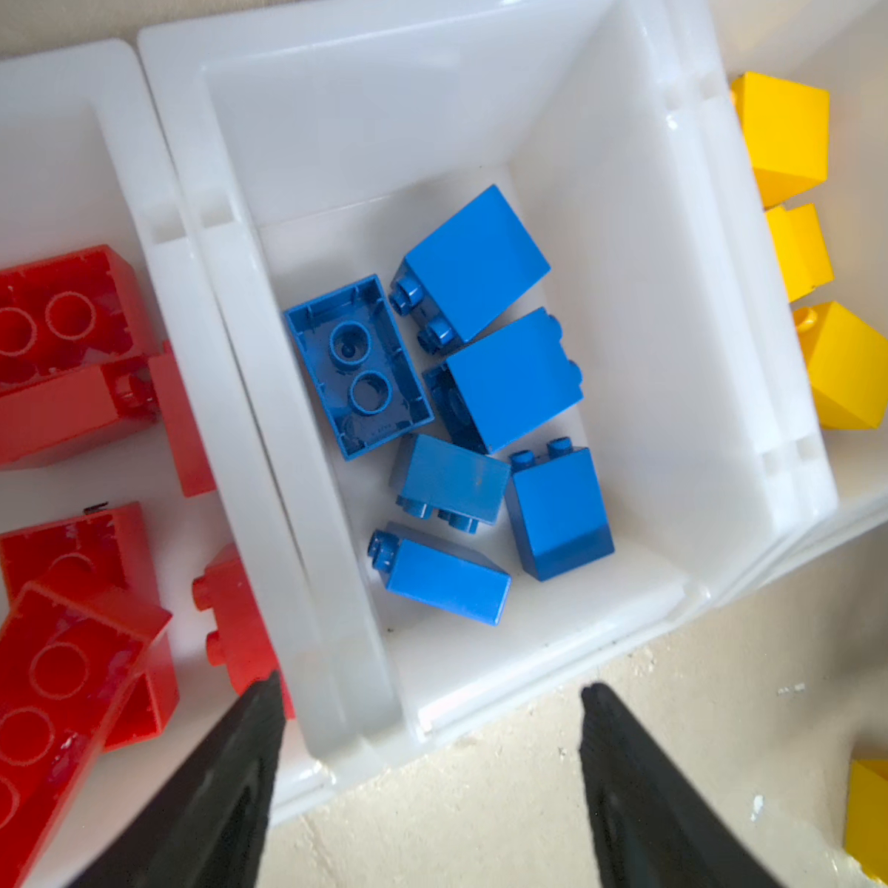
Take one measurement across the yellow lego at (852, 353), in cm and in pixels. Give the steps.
Real size ~ 4.7 cm
Edge pixels: (840, 304), (871, 428)
Size in the image = sqrt((871 - 840)**2 + (428 - 304)**2) = 128 px
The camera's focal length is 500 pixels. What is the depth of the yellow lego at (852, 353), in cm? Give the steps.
Depth = focal length * real size / size in the image = 500 * 4.7 / 128 = 18.4 cm
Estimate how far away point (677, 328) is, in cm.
14.0
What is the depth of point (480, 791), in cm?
19.2
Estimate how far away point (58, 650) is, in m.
0.123
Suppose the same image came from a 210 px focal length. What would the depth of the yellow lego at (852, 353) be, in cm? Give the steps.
Depth = focal length * real size / size in the image = 210 * 4.7 / 128 = 7.7 cm
